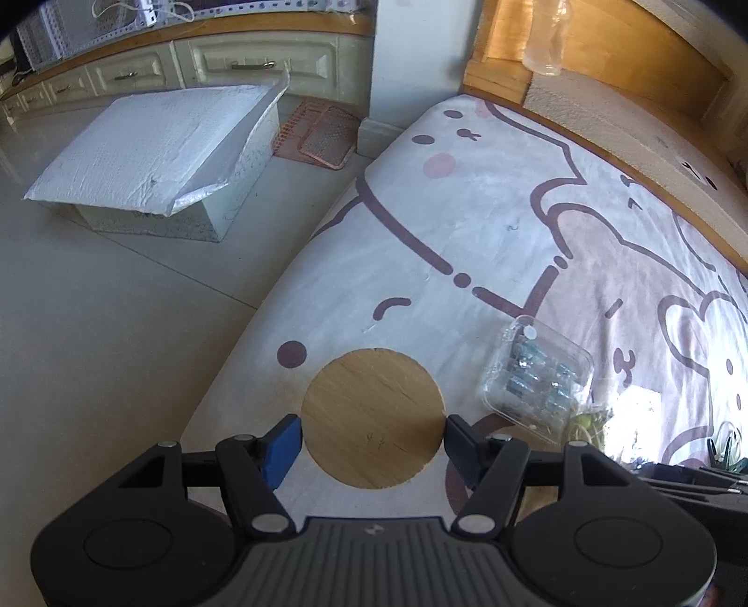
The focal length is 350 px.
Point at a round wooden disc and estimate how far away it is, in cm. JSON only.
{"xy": [372, 409], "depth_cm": 15.0}
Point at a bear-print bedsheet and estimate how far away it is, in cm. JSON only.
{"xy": [484, 218], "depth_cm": 27.8}
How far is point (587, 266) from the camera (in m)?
0.266
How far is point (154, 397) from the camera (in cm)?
37.4
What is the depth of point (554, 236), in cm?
27.6
